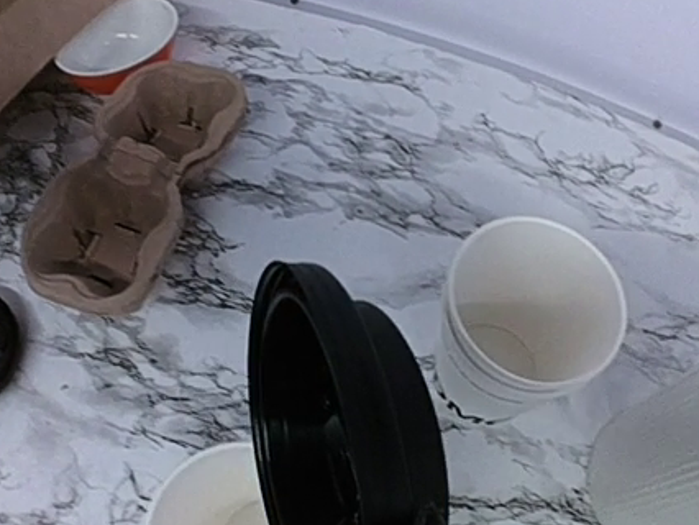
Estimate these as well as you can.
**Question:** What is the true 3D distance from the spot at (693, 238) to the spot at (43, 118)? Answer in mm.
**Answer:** 594 mm

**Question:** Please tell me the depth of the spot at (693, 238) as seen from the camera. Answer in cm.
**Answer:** 42.4 cm

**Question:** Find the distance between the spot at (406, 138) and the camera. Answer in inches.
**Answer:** 18.2 in

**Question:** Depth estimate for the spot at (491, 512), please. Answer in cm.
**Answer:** 31.5 cm

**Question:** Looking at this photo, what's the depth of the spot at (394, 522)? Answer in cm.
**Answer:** 8.5 cm

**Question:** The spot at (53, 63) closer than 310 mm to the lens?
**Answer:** no

